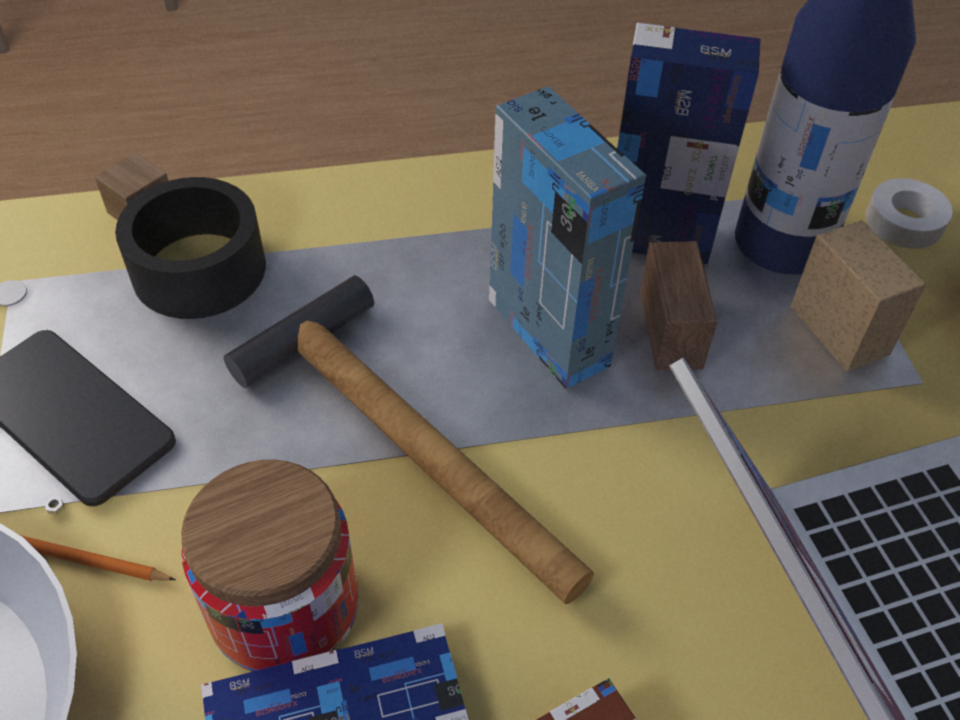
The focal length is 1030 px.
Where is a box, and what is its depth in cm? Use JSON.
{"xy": [685, 128], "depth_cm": 69.2}
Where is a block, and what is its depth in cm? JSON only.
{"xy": [677, 304], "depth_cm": 68.6}
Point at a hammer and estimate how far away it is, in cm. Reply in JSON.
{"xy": [407, 429], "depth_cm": 65.2}
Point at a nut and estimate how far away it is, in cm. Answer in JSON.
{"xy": [53, 502], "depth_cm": 63.9}
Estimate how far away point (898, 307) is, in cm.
67.9
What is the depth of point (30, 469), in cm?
65.7
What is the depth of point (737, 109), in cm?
67.3
